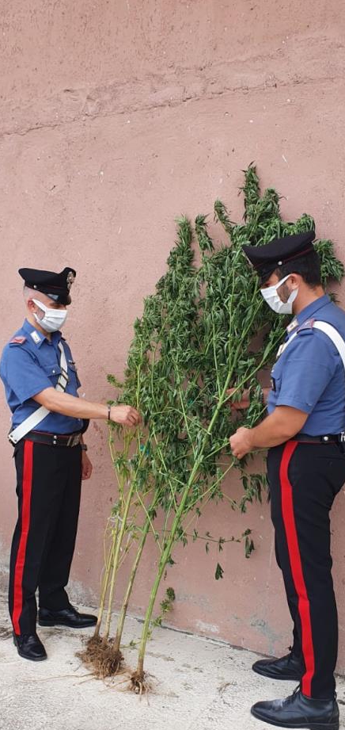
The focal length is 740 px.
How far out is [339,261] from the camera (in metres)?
3.24

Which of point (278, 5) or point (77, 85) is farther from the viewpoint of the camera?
point (77, 85)

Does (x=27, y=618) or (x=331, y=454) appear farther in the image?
(x=27, y=618)

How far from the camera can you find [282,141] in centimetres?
346

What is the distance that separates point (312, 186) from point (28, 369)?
60.5 inches

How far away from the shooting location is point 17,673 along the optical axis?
3.22 metres

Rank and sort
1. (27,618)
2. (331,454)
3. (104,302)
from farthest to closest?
1. (104,302)
2. (27,618)
3. (331,454)

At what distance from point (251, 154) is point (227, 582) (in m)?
2.06

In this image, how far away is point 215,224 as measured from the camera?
11.9 ft

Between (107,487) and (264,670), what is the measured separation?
128 cm

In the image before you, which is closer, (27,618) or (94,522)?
(27,618)

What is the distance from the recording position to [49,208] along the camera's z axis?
4269mm

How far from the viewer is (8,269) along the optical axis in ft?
14.6

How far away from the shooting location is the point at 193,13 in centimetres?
377

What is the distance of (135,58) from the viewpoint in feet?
13.0

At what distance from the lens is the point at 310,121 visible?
3.39 meters

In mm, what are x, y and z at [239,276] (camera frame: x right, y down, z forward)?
(279, -368, 3084)

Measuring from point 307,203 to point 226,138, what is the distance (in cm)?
57

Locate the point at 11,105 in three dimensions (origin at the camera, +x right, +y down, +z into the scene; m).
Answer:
(-0.96, -1.55, 4.48)

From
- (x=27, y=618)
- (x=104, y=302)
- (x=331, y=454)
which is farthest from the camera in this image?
(x=104, y=302)

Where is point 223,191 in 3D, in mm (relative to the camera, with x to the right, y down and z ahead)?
(249, -845, 3628)

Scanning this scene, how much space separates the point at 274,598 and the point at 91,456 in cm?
127

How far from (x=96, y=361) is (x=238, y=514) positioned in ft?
3.84
